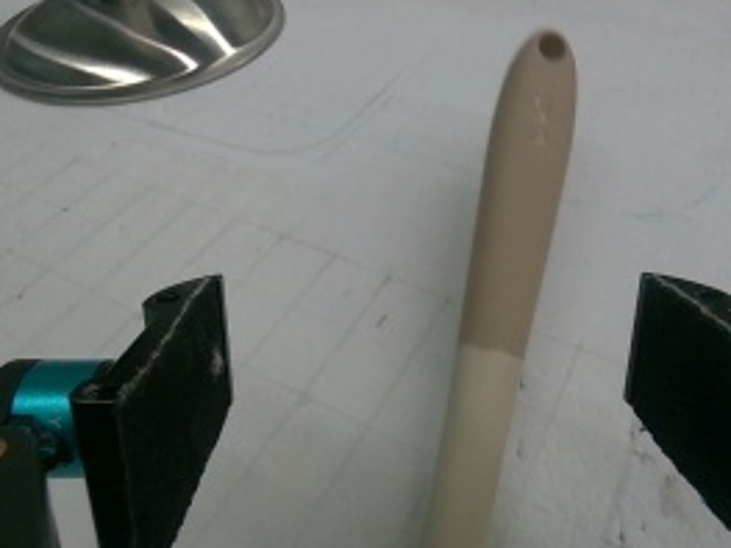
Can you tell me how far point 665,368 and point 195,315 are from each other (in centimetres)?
7.2

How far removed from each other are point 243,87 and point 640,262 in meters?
0.18

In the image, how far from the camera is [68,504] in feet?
0.41

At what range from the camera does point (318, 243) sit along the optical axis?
19.5cm

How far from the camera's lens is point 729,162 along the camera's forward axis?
0.22m

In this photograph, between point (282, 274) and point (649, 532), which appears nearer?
point (649, 532)

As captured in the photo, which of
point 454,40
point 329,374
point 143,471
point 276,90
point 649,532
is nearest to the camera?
point 143,471

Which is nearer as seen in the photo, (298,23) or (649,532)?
(649,532)

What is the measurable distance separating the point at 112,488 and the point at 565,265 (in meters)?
0.15

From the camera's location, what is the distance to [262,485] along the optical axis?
13.9 cm

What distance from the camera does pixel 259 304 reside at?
0.18 m

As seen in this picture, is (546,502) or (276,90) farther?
(276,90)

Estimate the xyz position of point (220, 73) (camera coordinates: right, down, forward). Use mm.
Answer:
(-65, -90, 273)

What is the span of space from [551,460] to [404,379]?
0.135 feet

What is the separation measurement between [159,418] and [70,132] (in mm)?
211

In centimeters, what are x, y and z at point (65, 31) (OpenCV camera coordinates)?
(-14.9, -12.0, 30.1)

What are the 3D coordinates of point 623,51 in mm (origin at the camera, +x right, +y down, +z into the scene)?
(117, -101, 275)

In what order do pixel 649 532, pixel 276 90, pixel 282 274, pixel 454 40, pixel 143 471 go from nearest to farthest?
pixel 143 471
pixel 649 532
pixel 282 274
pixel 276 90
pixel 454 40

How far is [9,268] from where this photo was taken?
0.19m

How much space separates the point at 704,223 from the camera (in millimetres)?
195

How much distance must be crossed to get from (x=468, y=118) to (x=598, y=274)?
91 millimetres

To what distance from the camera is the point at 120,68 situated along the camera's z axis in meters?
0.27

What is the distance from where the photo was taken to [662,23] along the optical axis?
0.964 ft
